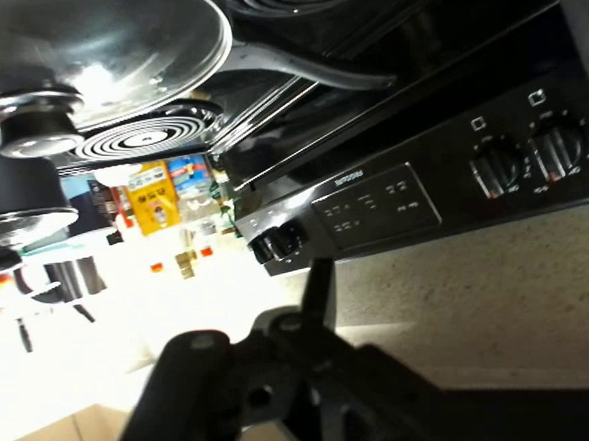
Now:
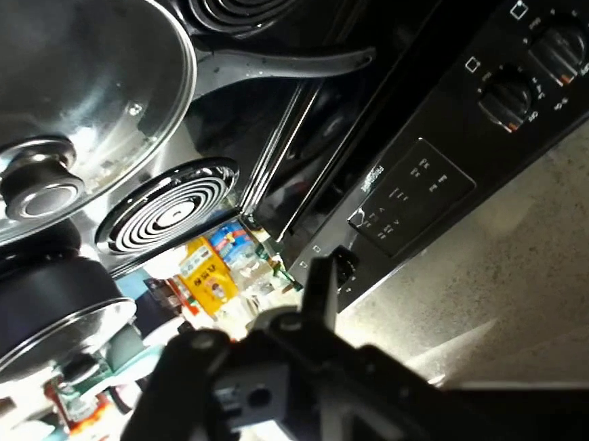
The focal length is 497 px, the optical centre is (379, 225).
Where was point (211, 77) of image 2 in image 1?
[236, 61]
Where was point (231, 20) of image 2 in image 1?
[271, 3]
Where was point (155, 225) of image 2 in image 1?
[121, 143]
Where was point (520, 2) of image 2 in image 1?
[540, 91]
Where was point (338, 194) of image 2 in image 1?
[312, 171]
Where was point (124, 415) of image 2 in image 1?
[24, 297]
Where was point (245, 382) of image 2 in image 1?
on the gripper
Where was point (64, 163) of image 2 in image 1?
[70, 113]
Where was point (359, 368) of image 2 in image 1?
on the gripper
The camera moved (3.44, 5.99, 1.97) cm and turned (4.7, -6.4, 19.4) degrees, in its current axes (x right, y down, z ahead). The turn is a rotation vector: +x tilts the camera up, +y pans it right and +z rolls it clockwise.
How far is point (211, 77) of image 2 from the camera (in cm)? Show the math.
In image 1: (236, 61)
Lens distortion: small
Corrected for the turn = (236, 61) rotated by (-4.7, 6.4, -19.4) degrees = (259, 153)
Disparity in y = 153 - 77 = 76 px
Pixels from centre = 153 - 225 = -72 px
Depth = (focal length * move down - pixels from centre * move ahead) / disparity = (497 * 5.99 - (-72) * 1.97) / 76 = (2977.03 - (-141.84)) / 76 = 3118.87 / 76 = 41.0 cm
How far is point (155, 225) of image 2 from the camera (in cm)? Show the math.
In image 1: (121, 143)
Lens distortion: small
Corrected for the turn = (121, 143) rotated by (-4.7, 6.4, -19.4) degrees = (183, 263)
Disparity in y = 263 - 225 = 38 px
Pixels from centre = 263 - 225 = 38 px
Depth = (focal length * move down - pixels from centre * move ahead) / disparity = (497 * 5.99 - 38 * 1.97) / 38 = (2977.03 - 74.86) / 38 = 2902.17 / 38 = 76.4 cm
